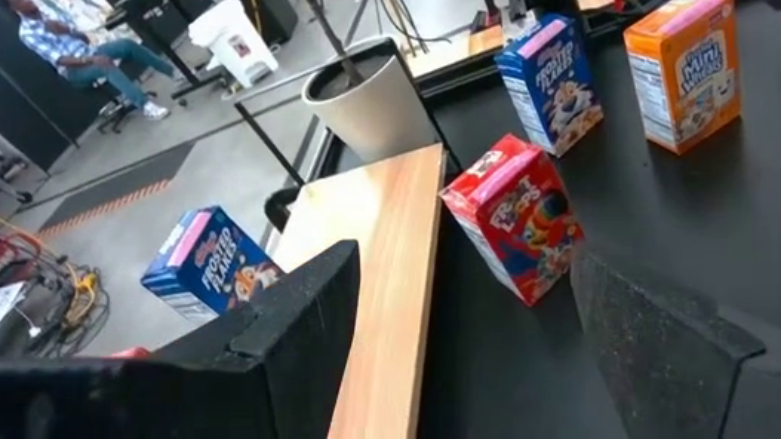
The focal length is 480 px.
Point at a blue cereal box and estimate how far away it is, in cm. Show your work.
Location: (543, 61)
Endpoints: (514, 102), (589, 70)
Size in pixels = sqrt((589 - 514)^2 + (102 - 70)^2) = 82 px
Physical size ≈ 8.0 cm
Distance = focal length * physical size / size in pixels = 480 * 8.0 / 82 = 46.8 cm
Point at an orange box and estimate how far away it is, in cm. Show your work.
Location: (680, 40)
Endpoints: (631, 74), (736, 66)
Size in pixels = sqrt((736 - 631)^2 + (74 - 66)^2) = 105 px
Physical size ≈ 8.6 cm
Distance = focal length * physical size / size in pixels = 480 * 8.6 / 105 = 39.3 cm
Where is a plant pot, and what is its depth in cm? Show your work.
Location: (375, 114)
Endpoints: (326, 124), (413, 85)
Size in pixels = sqrt((413 - 326)^2 + (124 - 85)^2) = 95 px
Physical size ≈ 11.0 cm
Distance = focal length * physical size / size in pixels = 480 * 11.0 / 95 = 55.6 cm
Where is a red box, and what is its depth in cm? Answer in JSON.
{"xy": [506, 196], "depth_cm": 33.6}
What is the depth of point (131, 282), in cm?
252.5
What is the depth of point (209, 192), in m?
2.871
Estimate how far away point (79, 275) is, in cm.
280.2
